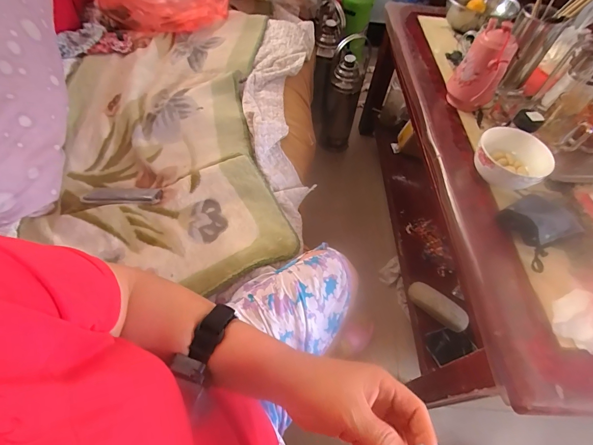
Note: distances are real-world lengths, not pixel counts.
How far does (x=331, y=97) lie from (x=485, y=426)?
115.2 cm

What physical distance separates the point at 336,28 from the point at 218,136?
75.4 centimetres

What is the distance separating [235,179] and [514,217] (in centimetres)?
51.6

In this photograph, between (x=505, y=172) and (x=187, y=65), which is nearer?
(x=505, y=172)

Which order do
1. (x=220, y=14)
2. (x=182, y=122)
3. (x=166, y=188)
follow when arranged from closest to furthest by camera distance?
(x=166, y=188), (x=182, y=122), (x=220, y=14)

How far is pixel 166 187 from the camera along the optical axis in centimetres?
66.3

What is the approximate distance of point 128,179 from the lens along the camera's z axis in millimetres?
703

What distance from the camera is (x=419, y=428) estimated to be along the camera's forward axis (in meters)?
0.264

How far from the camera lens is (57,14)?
95.5 cm

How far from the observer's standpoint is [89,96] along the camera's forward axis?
2.536 feet

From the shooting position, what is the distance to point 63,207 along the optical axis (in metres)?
0.656

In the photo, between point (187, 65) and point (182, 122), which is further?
point (187, 65)

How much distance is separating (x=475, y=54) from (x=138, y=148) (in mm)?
743

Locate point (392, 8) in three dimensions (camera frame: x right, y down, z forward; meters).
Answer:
(0.315, -0.702, 1.067)

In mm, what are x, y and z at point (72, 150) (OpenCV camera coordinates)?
(-497, -159, 722)

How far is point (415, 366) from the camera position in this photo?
0.844m

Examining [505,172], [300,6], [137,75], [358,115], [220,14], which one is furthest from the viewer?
[358,115]

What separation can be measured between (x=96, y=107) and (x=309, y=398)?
0.805m

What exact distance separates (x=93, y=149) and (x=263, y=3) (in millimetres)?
749

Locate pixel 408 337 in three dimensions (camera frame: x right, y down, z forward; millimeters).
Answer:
(307, 315, 895)

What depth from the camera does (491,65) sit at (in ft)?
2.174

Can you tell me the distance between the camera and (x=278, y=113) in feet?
2.574

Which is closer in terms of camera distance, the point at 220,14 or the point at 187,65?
the point at 187,65
